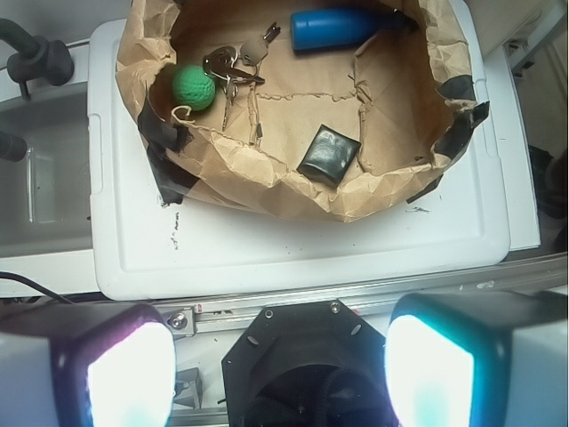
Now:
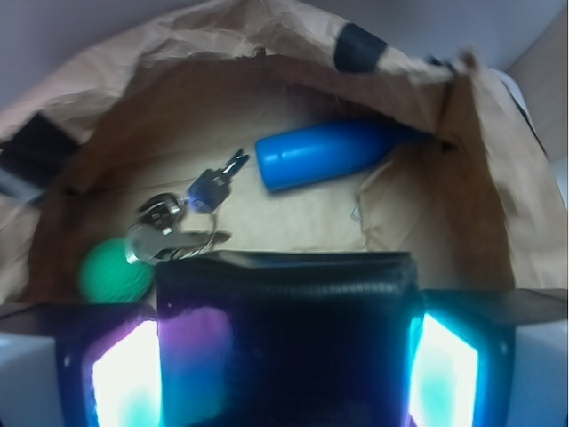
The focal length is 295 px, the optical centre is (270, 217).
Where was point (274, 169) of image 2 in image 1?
[302, 33]
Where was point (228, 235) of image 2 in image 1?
[265, 80]
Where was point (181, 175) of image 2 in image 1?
[236, 39]
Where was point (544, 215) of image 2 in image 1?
[442, 27]
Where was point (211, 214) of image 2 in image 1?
[254, 67]
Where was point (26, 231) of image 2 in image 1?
[173, 20]
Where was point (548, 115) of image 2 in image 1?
[485, 21]
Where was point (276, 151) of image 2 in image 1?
[305, 20]
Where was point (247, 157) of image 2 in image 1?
[279, 28]
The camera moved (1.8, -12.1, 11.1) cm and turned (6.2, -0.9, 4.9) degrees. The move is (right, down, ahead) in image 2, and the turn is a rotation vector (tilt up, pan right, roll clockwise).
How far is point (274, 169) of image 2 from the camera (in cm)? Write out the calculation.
Match in image 1: (302, 33)
Lens distortion: too large to triangulate
Depth ≈ 18.2 cm
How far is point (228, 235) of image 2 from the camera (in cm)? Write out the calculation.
Match in image 1: (265, 80)
Lens distortion: small
Corrected for the turn = (265, 80) rotated by (-6.2, 0.9, -4.9) degrees = (260, 118)
Parallax in y = 118 - 235 = -117 px
Pixels from centre = 118 - 217 = -99 px
Depth = (focal length × move down - pixels from centre × move ahead) / parallax = (295 × (-12.1) - (-99) × 11.1) / (-117) = (-3569.5 - (-1098.9)) / (-117) = -2470.6 / (-117) = 21.1 cm
